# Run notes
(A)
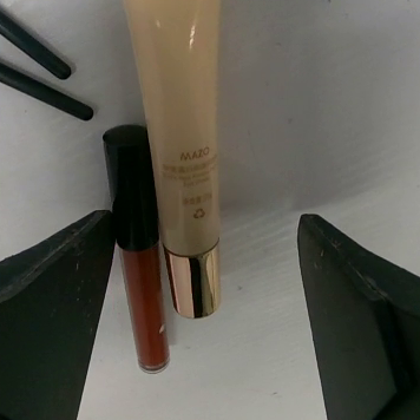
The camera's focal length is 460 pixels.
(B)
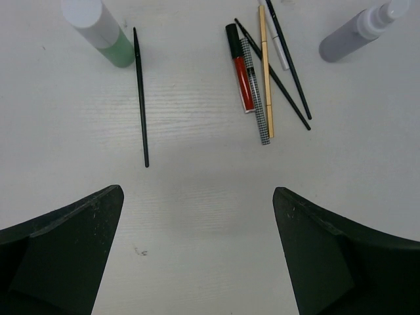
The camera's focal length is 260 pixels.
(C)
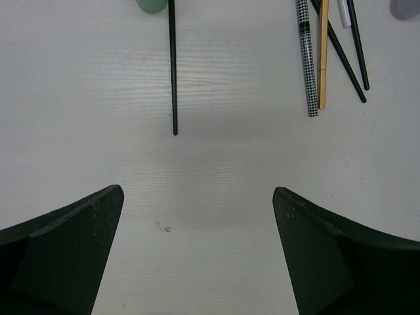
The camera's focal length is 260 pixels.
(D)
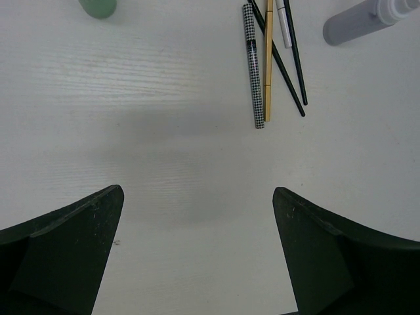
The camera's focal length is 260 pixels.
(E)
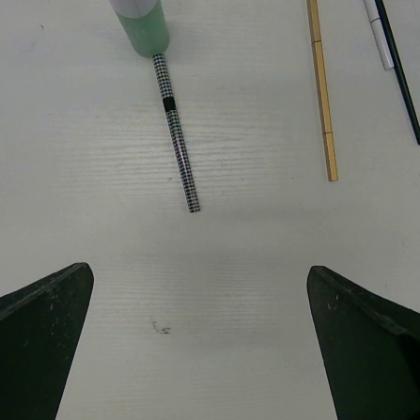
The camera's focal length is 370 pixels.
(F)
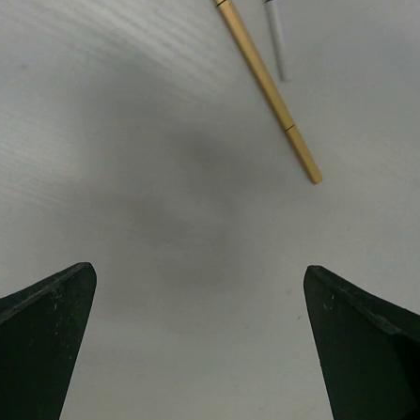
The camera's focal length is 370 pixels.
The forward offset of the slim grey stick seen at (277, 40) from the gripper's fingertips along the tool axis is 4.7 inches.
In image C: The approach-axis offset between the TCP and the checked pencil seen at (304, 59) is 6.5 inches.
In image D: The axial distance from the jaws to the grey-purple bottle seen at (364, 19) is 6.7 inches.
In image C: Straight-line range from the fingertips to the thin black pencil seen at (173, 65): 6.2 inches.
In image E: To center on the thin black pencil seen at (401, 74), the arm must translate right.
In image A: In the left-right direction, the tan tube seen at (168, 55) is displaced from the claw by 0.3 inches left.
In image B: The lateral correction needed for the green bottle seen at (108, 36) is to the left.
